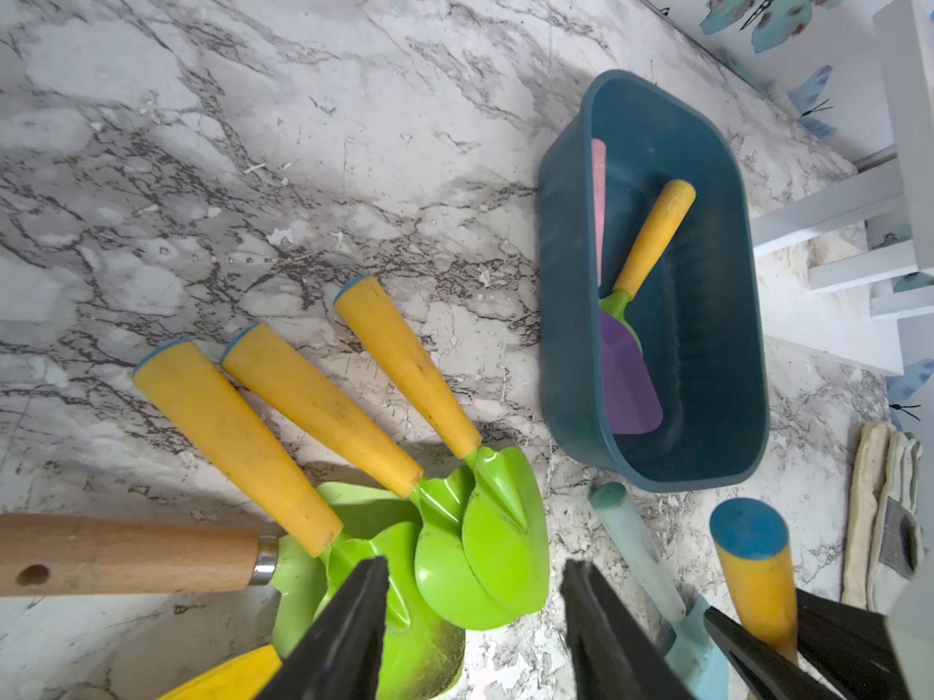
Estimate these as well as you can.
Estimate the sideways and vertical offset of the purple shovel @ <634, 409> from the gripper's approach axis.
right: 11 centimetres / down: 6 centimetres
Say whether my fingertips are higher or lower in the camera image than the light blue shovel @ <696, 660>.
higher
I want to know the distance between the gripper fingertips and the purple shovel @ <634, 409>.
21 centimetres
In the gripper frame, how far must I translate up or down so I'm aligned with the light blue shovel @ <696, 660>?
down: 22 centimetres
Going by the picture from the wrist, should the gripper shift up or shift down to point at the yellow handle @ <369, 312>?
up
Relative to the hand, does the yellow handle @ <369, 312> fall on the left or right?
left
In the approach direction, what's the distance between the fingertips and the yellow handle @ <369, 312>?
12 centimetres
